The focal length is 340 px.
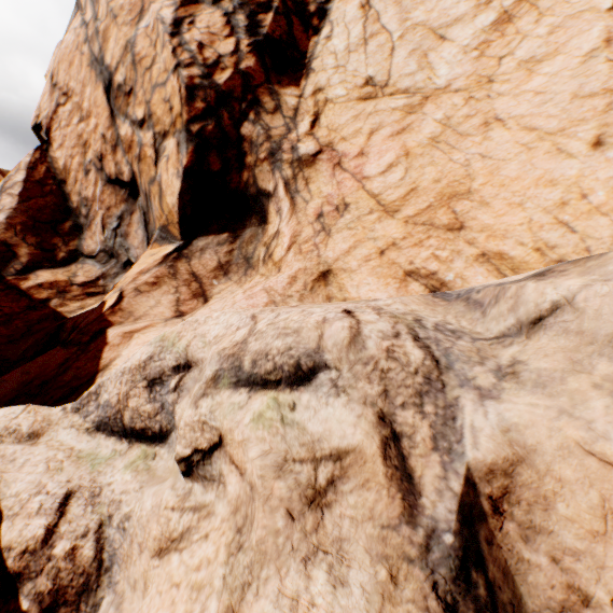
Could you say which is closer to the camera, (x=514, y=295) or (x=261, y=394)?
(x=514, y=295)

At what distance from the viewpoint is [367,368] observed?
278 cm

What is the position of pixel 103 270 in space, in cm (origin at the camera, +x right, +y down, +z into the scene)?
(-910, -158, 1508)

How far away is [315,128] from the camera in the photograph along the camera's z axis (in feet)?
36.7

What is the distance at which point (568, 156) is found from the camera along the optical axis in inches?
293

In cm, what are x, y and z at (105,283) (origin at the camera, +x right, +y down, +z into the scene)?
(-889, -99, 1480)

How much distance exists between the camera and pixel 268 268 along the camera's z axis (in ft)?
33.3

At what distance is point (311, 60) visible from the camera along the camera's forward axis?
41.1ft

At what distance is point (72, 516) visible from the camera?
4.07 m

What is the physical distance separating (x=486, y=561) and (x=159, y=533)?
3.02 metres

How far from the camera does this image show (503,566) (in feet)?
6.74

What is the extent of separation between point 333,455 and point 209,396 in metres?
1.68

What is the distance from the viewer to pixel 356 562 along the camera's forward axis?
2151 millimetres

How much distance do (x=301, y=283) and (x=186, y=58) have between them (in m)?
9.07

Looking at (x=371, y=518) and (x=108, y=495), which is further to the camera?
(x=108, y=495)

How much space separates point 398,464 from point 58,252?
17668 mm

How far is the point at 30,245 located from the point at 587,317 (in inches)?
740

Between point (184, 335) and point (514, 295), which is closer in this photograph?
point (514, 295)

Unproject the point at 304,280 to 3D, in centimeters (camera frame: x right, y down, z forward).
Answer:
(-7, -64, 866)

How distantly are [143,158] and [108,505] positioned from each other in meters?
12.3

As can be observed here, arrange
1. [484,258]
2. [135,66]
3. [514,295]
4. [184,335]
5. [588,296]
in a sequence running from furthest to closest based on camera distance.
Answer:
[135,66], [484,258], [184,335], [514,295], [588,296]

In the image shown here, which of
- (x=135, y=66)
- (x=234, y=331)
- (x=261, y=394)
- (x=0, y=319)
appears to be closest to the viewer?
(x=261, y=394)

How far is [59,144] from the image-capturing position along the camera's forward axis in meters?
16.5
